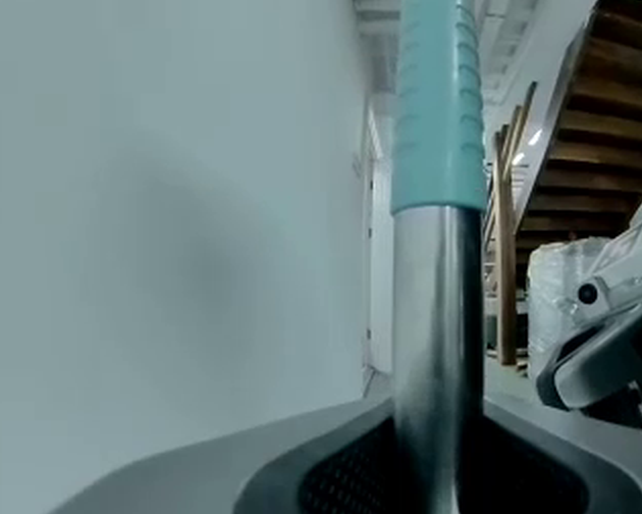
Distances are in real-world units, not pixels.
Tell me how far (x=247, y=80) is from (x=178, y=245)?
33.2 cm

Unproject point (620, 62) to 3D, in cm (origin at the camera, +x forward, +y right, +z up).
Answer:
(105.2, 168.7, 123.4)

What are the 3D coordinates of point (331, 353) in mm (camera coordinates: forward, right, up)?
(1149, 27, -362)

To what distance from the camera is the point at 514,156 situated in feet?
7.48

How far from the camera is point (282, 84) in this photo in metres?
0.69

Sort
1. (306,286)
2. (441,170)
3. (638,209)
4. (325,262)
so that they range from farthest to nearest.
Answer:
(638,209), (325,262), (306,286), (441,170)

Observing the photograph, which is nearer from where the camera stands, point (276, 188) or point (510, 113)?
point (276, 188)

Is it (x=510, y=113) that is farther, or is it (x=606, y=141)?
(x=510, y=113)

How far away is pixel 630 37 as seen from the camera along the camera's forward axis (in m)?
0.95

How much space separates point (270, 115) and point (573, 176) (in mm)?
2431

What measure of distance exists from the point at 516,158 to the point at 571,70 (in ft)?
3.82

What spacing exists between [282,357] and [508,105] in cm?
262.8

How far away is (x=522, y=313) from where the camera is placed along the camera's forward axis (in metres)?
2.46

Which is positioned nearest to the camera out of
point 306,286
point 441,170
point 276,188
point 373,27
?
point 441,170

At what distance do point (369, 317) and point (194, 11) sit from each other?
253.8 cm

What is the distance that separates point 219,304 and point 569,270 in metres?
1.88

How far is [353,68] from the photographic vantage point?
1.48 meters

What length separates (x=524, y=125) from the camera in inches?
79.65

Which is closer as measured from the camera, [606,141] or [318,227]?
[318,227]

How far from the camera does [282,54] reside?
26.05 inches

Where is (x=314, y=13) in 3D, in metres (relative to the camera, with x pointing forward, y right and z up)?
(0.826, -0.069, 0.743)

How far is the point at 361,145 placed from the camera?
74.48 inches

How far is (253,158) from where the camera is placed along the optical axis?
0.60 m
